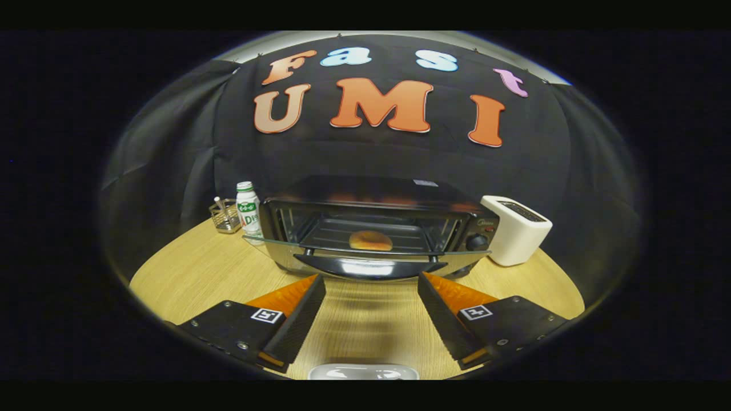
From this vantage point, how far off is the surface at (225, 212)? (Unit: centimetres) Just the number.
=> 44.6
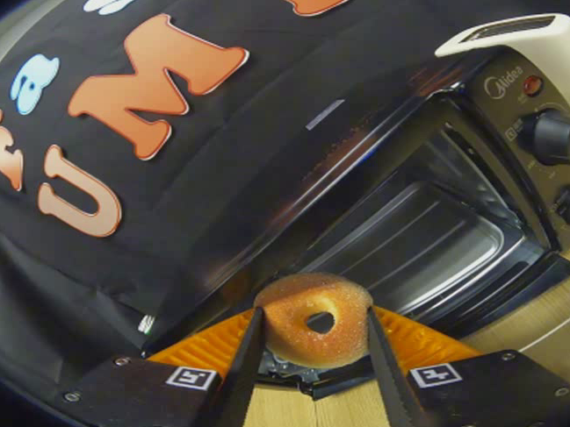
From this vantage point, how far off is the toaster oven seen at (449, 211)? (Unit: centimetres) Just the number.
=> 21.9
